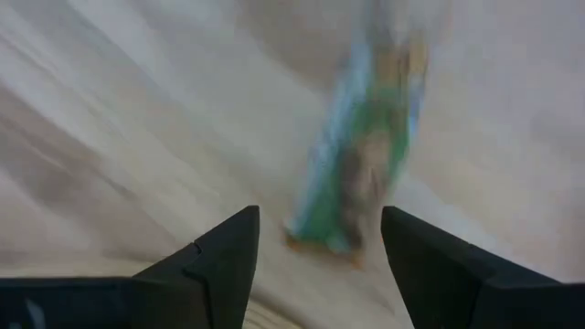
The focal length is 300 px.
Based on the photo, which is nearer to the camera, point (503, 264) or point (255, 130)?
point (503, 264)

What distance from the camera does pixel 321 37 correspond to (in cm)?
13.6

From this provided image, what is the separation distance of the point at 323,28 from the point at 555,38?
101 millimetres

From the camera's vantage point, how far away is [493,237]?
131 mm

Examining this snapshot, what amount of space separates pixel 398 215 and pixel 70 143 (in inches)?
6.14

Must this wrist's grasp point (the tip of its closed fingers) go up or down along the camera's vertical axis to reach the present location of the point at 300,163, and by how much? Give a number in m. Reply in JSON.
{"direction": "up", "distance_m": 0.020}

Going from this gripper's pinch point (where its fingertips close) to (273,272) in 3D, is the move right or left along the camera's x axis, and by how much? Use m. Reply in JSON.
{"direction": "left", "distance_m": 0.020}

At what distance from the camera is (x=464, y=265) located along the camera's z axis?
6.4cm

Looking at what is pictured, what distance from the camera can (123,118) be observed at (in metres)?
0.14

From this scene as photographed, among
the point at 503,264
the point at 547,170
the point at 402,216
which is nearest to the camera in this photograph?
the point at 503,264

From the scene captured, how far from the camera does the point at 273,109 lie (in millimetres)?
138

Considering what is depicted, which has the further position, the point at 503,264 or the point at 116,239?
the point at 116,239

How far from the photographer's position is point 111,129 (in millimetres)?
145

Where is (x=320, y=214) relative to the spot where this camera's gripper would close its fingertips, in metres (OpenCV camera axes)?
(0.001, 0.003, 0.024)

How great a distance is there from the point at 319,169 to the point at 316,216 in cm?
2.1

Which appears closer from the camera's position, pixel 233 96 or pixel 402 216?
pixel 402 216

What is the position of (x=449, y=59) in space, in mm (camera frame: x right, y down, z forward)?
(69, -48, 131)

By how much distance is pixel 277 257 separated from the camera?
0.14m

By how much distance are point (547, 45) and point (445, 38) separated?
4.3 centimetres

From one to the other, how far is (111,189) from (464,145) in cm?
16.8

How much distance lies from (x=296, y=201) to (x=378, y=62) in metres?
0.07

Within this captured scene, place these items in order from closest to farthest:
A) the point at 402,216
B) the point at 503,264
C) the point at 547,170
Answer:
the point at 503,264 → the point at 402,216 → the point at 547,170

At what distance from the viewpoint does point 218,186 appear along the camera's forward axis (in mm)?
141

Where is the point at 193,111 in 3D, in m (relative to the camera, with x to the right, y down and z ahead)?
(-0.048, -0.027, 0.141)

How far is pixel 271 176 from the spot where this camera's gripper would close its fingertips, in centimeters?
3.9

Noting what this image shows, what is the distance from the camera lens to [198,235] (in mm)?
142

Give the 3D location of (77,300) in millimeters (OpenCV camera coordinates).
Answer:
(-26, 16, 35)
